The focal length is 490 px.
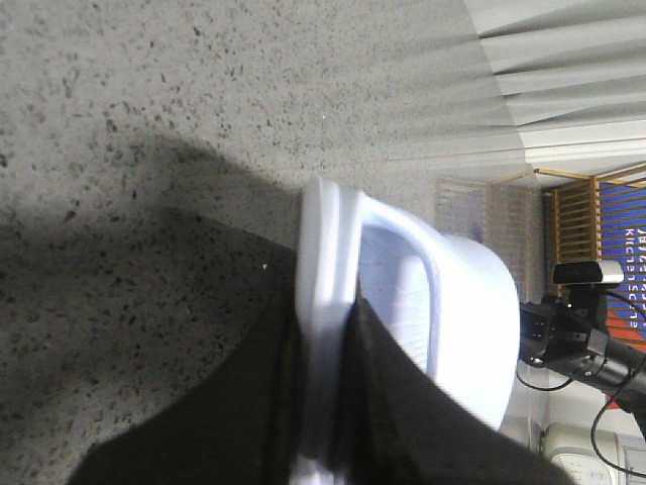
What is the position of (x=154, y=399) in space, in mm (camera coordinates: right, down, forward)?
(-51, 54, 151)

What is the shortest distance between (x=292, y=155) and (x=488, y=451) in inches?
7.06

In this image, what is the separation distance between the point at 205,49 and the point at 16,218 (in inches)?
3.55

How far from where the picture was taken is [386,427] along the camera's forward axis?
6.8 centimetres

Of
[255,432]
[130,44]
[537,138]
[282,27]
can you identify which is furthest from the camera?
[537,138]

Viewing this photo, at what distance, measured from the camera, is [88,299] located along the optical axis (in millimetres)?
132

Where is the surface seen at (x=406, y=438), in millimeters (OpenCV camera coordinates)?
(11, 28, 64)

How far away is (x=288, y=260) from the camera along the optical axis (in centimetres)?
22.1

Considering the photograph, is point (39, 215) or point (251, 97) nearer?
point (39, 215)

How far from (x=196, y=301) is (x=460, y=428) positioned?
4.65 inches

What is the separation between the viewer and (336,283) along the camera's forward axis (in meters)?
0.112

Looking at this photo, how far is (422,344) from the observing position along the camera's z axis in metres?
0.190

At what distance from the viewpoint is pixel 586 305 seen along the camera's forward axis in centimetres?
52.5

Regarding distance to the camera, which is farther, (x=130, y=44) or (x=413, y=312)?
(x=413, y=312)

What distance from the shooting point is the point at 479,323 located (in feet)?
0.594

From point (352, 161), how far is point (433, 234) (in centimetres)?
13.0

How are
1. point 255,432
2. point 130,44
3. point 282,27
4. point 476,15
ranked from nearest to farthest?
point 255,432
point 130,44
point 282,27
point 476,15

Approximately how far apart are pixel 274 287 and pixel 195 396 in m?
0.139

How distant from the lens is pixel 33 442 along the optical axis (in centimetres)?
11.8

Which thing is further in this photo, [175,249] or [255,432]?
[175,249]

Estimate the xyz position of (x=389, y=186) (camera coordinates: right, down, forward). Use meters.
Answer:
(0.045, -0.023, 0.342)

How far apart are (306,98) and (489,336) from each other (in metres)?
0.136

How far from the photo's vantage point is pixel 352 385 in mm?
97
